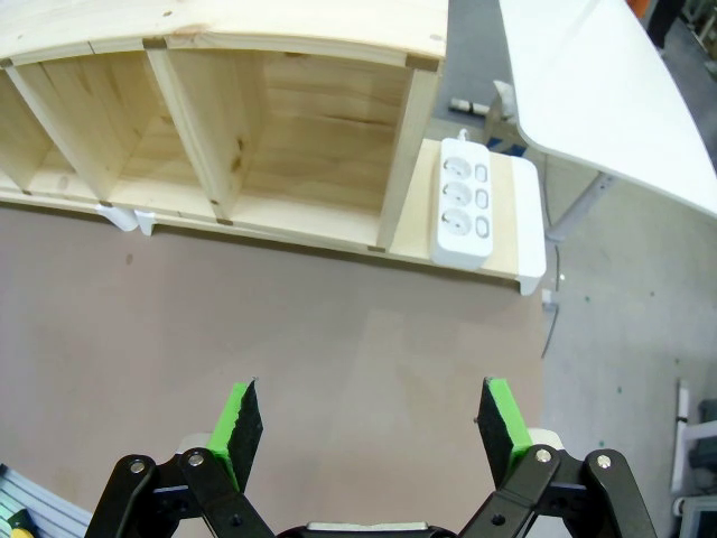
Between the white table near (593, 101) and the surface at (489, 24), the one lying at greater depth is the surface at (489, 24).
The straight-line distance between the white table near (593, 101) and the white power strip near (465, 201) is 565 millimeters.
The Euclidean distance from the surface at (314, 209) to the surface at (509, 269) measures 256 millimeters.
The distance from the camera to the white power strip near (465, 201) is 481 millimeters.
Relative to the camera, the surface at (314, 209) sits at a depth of 487 millimeters.
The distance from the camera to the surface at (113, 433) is 425 millimeters.
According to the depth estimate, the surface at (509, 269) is 494 millimeters from the camera.
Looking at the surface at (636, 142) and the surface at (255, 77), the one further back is the surface at (636, 142).
